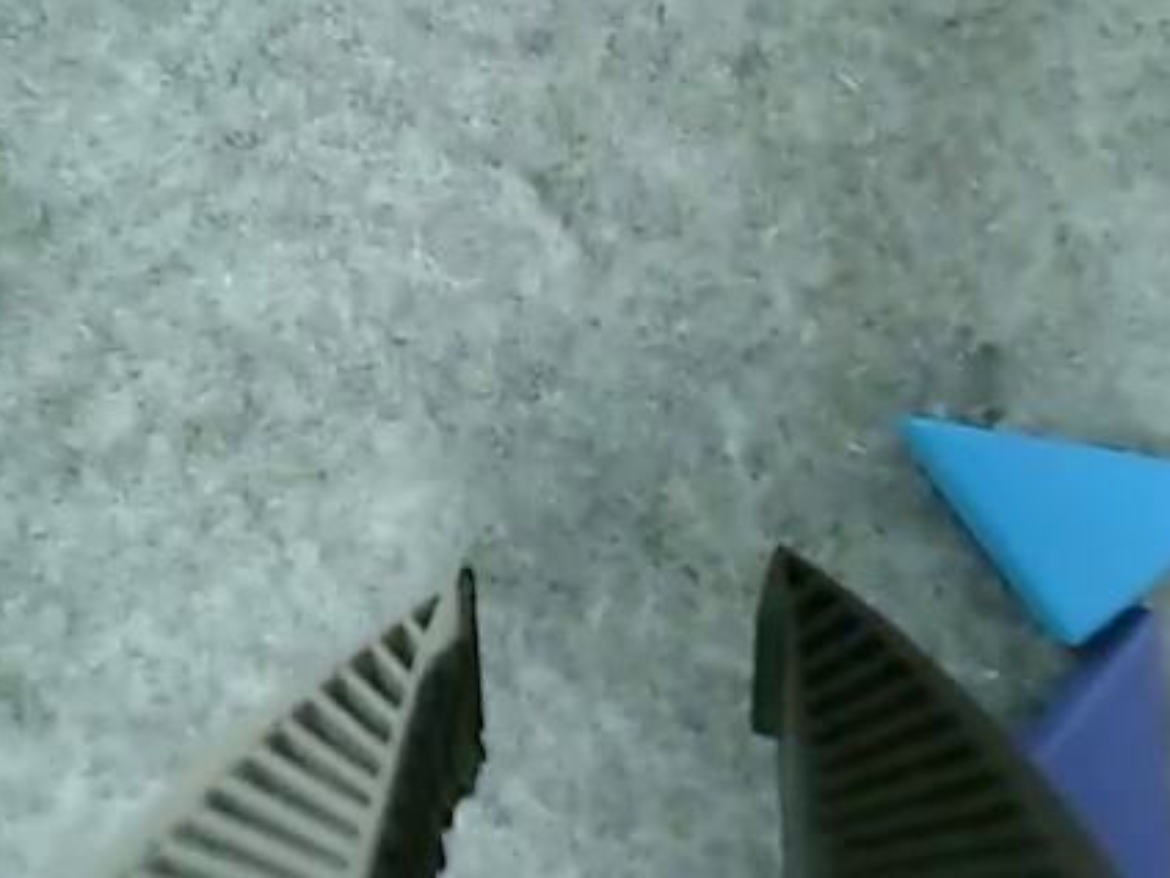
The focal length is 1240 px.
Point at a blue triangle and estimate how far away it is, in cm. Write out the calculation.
Location: (1080, 525)
Endpoints: (1062, 640), (1092, 449)
Size in the image = √((1092 - 1062)² + (640 - 449)²) = 193 px
Real size ≈ 2.4 cm
Depth = focal length · real size / size in the image = 1240 · 2.4 / 193 = 15.4 cm
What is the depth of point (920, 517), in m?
0.16
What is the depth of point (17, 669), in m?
0.15
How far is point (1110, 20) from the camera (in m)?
0.17
